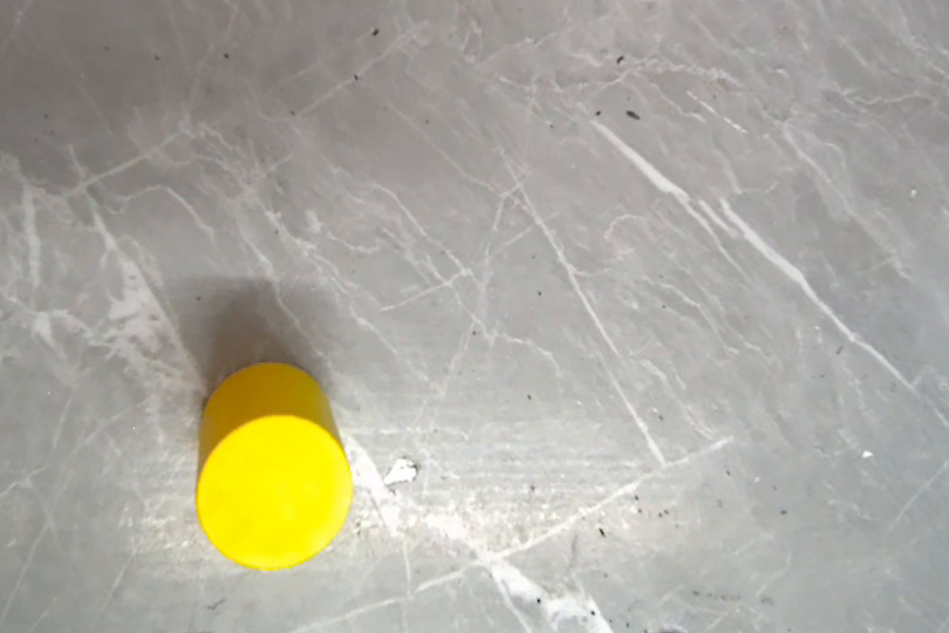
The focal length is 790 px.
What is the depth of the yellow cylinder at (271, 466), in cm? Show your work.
Actual span: about 2.8 cm
Edges: (199, 466), (348, 466)
Span in the image = 348 - 199 = 149 px
Distance = focal length * actual span / span in the image = 790 * 2.8 / 149 = 14.8 cm
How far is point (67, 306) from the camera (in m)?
0.167
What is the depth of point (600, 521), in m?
0.207
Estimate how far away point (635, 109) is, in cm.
19.1
